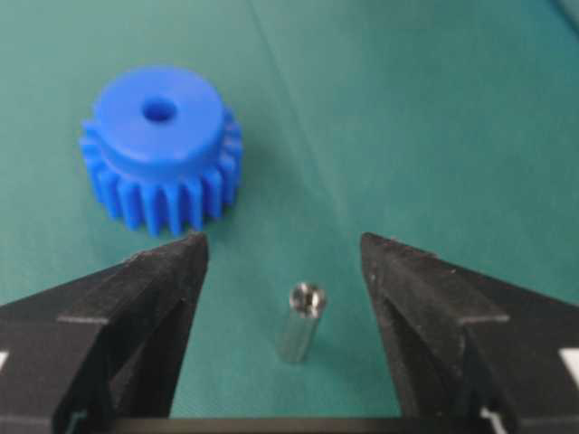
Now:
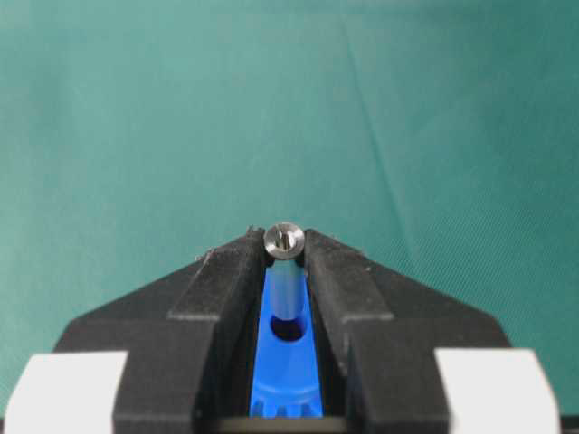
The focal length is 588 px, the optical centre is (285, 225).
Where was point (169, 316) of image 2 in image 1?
on the gripper
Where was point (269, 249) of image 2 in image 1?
moved
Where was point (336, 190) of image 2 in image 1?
[217, 45]
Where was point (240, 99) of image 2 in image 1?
out of view
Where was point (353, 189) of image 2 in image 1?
[234, 44]
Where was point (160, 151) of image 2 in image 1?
[48, 22]
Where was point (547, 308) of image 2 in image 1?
[417, 127]
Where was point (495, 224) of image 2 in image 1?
[366, 66]
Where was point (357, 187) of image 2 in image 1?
[238, 43]
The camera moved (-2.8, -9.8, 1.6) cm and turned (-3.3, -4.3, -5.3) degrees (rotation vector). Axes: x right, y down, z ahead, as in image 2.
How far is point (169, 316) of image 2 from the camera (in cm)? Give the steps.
In image 1: it moves with the camera, so can't triangulate
Estimated depth ≈ 8.5 cm
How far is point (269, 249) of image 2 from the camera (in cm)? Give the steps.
In image 1: it moved, so can't triangulate
Estimated depth ≈ 15.4 cm
